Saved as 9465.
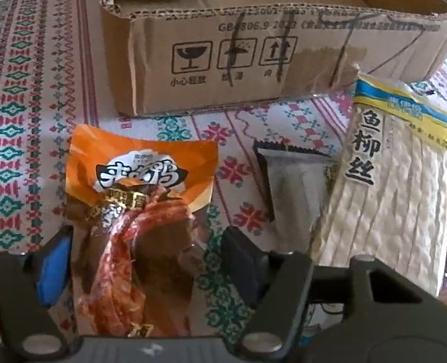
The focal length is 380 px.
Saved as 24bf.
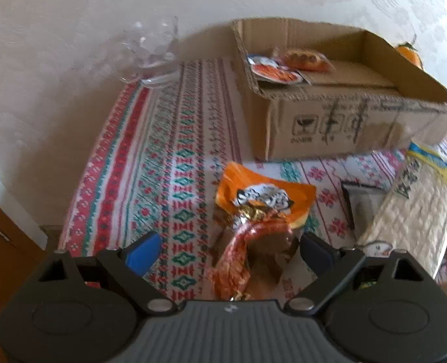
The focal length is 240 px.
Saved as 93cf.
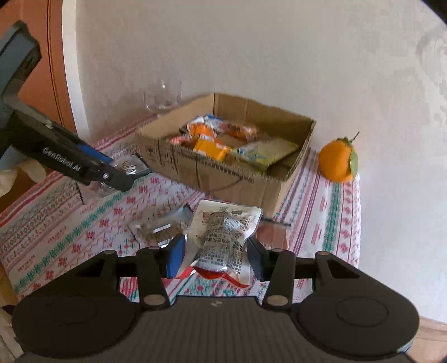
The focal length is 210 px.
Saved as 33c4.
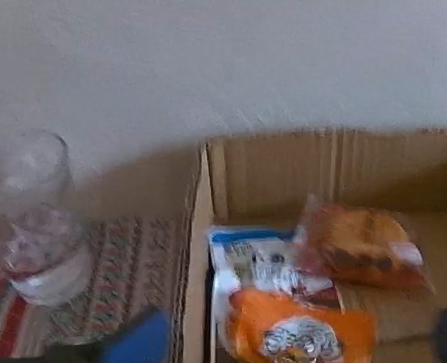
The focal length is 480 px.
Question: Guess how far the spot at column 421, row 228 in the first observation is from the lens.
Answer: 6.0 in

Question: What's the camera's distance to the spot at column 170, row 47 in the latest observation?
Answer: 11.5 in

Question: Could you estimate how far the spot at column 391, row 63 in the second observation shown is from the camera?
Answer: 10.6 in

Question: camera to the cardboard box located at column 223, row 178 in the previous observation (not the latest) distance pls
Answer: 10.6 in

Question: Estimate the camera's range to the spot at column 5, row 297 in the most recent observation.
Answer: 12.4 in

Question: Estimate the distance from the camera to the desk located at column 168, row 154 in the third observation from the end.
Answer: 8.9 in

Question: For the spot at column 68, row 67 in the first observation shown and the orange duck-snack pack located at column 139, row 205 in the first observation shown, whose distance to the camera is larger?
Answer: The spot at column 68, row 67 in the first observation shown

